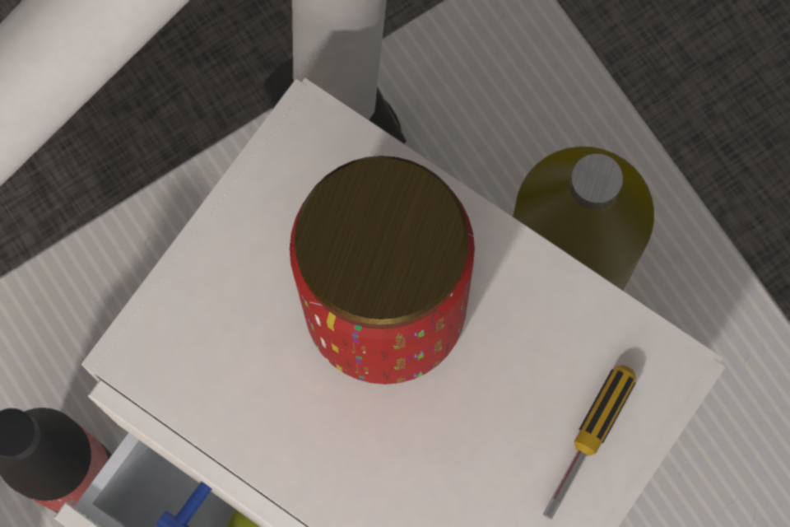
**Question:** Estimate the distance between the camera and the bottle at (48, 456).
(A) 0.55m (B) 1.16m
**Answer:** B

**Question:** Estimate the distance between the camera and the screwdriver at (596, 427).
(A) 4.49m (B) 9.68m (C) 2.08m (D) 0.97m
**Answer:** D

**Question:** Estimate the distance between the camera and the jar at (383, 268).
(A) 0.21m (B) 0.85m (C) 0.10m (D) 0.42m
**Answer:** B

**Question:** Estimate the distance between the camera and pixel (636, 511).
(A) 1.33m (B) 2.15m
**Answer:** A

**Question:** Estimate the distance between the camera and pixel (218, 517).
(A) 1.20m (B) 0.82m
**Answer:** A

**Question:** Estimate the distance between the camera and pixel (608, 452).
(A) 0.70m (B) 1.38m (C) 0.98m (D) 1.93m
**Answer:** C

